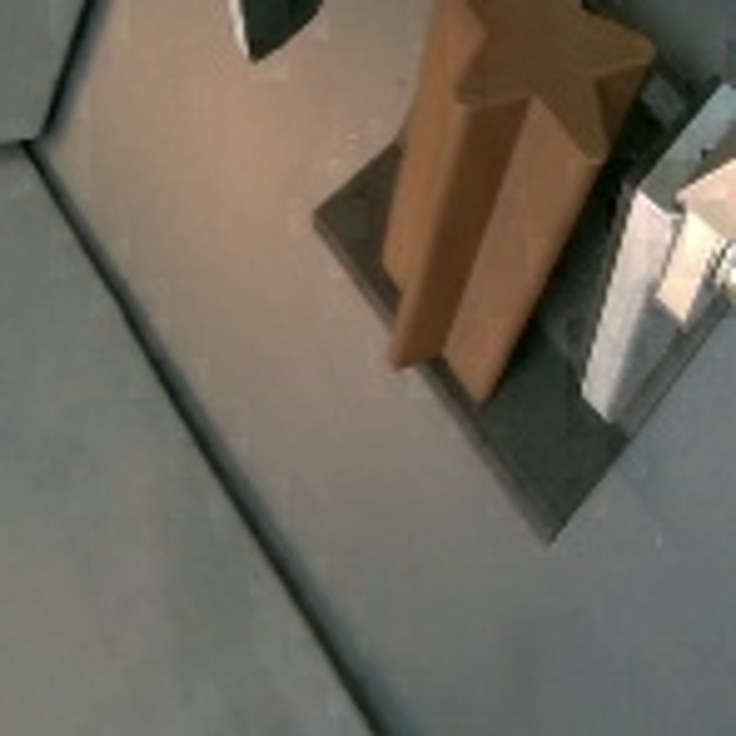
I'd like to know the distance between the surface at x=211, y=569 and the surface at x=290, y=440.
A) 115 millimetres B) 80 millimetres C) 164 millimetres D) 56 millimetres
D
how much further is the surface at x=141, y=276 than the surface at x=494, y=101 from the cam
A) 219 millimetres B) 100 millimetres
A
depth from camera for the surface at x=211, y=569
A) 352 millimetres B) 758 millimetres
A
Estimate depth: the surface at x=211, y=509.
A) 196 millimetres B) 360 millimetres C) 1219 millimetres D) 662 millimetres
B
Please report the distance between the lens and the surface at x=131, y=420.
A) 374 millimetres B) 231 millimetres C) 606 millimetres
A
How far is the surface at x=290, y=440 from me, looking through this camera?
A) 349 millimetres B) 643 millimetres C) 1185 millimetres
A
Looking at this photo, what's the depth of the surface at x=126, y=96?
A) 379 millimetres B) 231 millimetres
A
